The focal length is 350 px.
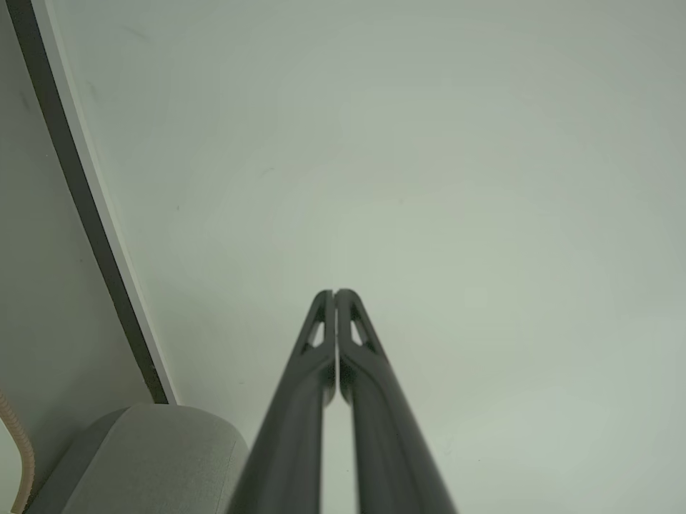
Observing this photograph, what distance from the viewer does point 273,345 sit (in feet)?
2.67

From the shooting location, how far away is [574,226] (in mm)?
664

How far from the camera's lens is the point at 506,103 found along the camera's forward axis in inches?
22.29

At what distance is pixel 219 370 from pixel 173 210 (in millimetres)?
428

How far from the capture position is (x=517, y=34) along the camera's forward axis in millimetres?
521

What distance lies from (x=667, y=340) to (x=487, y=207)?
58.3 cm

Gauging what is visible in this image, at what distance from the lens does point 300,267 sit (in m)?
0.71

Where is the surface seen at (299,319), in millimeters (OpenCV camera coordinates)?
(-98, 141, 774)

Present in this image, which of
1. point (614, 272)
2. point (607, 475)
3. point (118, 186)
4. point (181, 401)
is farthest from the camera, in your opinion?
point (607, 475)

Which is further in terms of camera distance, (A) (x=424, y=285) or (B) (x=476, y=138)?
(A) (x=424, y=285)

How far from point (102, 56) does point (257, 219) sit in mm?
349

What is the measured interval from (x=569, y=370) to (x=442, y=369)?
12.14 inches

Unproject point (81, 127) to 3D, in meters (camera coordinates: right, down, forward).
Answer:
(-0.442, -0.220, 0.566)

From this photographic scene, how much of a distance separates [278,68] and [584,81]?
472mm

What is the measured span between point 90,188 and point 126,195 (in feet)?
0.20

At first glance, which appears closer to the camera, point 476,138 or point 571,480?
point 476,138

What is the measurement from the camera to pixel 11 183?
505 millimetres

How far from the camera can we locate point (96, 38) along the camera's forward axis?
20.13 inches

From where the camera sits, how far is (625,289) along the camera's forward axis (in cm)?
72.9

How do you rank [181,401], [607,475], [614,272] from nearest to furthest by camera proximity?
[614,272] < [181,401] < [607,475]

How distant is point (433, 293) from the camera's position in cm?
74.2

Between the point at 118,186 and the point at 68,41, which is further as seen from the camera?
the point at 118,186

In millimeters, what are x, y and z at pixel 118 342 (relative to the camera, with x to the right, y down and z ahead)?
(-520, 199, 772)
